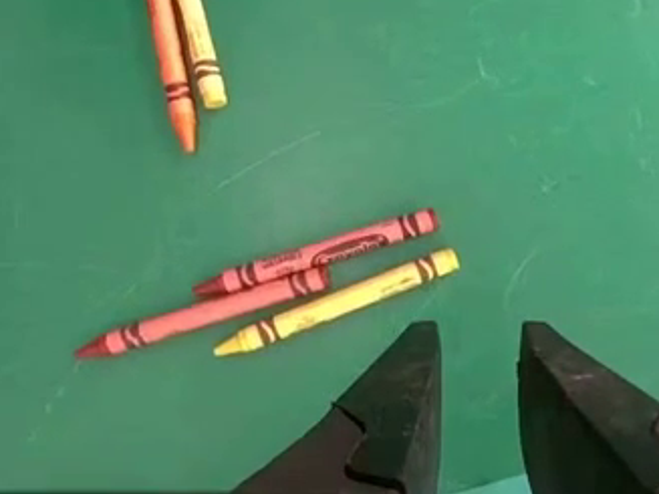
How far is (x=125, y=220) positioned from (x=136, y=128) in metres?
0.035

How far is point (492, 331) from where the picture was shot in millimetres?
236

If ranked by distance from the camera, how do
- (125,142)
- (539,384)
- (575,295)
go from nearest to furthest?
(539,384) → (575,295) → (125,142)

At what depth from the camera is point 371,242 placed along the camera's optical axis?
0.238 metres

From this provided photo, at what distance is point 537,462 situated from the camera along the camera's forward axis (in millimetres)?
90

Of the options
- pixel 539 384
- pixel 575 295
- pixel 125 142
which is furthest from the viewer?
pixel 125 142

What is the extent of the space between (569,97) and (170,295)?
0.548ft

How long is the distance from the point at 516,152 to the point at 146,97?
0.140 metres

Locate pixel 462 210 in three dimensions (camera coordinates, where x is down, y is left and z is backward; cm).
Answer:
(-1.4, -5.0, -24.2)

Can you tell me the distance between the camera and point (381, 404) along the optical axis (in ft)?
0.245

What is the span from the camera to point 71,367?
24.7 centimetres

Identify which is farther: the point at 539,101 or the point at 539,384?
the point at 539,101

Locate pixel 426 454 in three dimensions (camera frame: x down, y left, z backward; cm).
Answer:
(2.4, -1.1, -7.4)

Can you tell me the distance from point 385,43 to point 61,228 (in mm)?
138

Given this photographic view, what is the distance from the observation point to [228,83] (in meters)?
0.255

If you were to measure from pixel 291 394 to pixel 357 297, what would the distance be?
42 mm

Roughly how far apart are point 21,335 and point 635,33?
0.842ft

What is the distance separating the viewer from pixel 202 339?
244 mm

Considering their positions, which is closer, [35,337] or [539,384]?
[539,384]

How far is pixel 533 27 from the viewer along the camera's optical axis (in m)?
0.249

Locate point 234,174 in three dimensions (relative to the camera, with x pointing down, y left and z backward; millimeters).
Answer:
(-27, 34, -251)

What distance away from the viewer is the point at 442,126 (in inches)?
9.72
